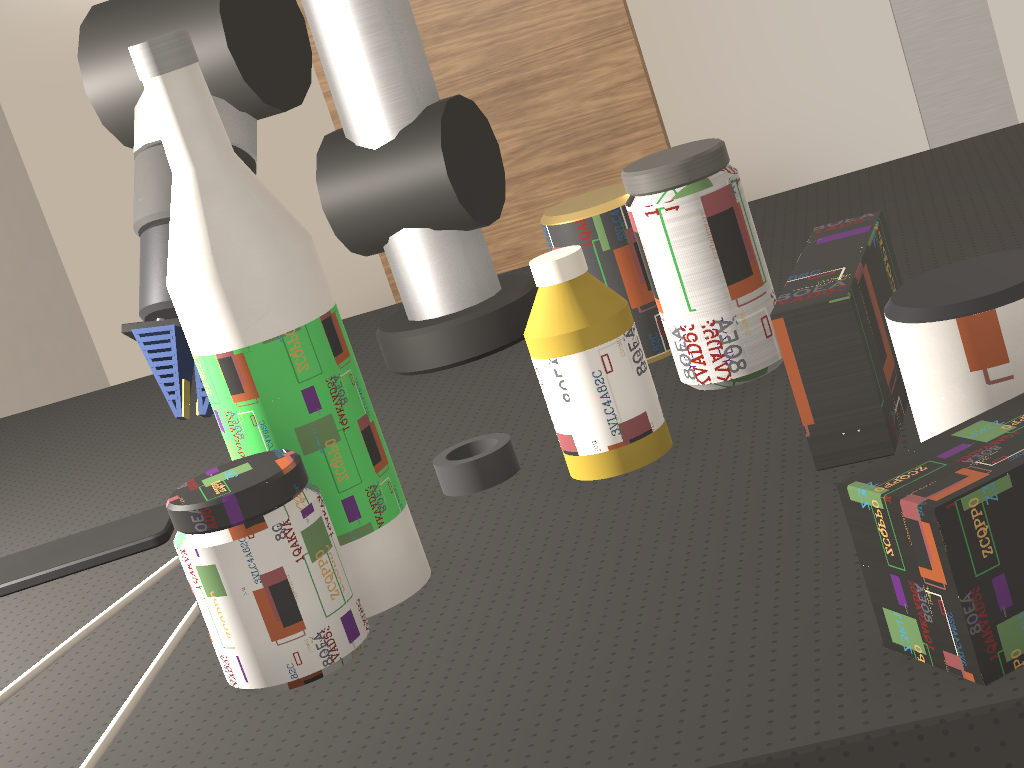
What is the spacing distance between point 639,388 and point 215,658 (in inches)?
10.62

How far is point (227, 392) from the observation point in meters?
0.950

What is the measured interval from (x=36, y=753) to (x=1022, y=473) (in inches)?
19.84

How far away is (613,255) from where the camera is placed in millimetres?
1247

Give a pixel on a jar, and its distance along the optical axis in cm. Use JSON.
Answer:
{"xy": [267, 572], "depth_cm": 89.1}

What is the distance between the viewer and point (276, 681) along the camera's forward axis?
904 millimetres

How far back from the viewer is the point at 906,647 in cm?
73.1

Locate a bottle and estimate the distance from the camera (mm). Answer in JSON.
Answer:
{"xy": [273, 330], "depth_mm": 937}

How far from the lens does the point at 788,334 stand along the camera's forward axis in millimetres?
946

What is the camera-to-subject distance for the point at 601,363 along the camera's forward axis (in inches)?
41.25

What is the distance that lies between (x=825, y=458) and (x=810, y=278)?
9.4 cm

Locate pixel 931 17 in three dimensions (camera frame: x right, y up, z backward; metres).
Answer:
(0.600, 0.524, -2.775)

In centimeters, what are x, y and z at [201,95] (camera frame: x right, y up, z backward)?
(-15.0, 13.9, -93.7)

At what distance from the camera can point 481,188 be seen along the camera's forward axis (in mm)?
1446

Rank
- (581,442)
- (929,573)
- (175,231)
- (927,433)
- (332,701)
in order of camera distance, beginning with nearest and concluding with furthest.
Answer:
(929,573)
(927,433)
(332,701)
(175,231)
(581,442)

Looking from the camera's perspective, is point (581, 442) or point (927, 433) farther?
point (581, 442)

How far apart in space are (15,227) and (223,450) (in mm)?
4774

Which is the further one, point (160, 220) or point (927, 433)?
point (160, 220)

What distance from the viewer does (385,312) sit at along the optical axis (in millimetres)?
1737
